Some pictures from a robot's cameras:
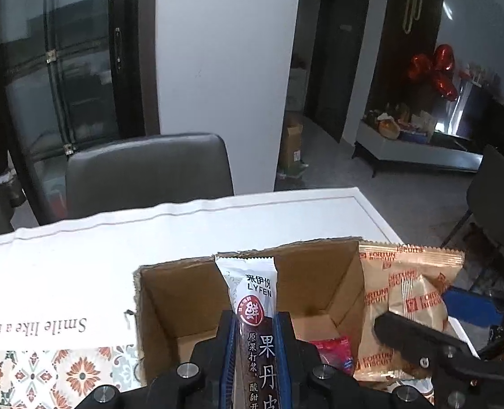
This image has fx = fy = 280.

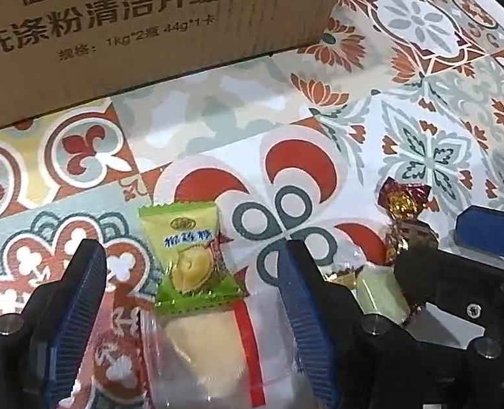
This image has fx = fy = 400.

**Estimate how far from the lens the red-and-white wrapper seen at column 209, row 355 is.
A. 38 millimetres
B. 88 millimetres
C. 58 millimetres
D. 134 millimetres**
D

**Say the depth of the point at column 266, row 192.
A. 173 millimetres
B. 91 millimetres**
A

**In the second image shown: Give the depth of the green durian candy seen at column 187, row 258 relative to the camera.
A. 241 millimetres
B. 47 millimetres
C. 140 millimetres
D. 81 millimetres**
C

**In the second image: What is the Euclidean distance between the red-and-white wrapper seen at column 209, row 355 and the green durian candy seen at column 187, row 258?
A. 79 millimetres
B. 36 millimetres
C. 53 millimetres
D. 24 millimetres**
B

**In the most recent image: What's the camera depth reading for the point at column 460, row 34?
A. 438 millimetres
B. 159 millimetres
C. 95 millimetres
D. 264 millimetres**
D

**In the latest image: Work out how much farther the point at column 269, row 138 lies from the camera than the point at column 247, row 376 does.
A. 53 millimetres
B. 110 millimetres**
A

